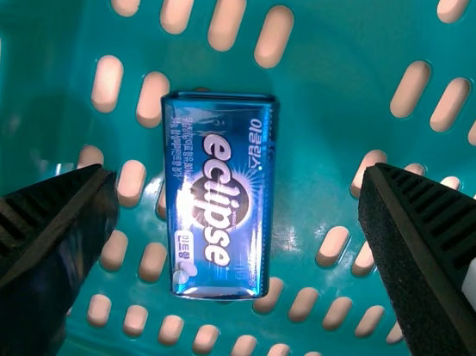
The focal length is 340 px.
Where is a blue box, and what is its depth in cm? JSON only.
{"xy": [219, 137], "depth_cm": 11.2}
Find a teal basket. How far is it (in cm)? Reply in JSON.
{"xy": [362, 9], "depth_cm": 12.0}
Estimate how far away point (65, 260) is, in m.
0.081
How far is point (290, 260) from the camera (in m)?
0.153
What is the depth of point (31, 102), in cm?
11.1
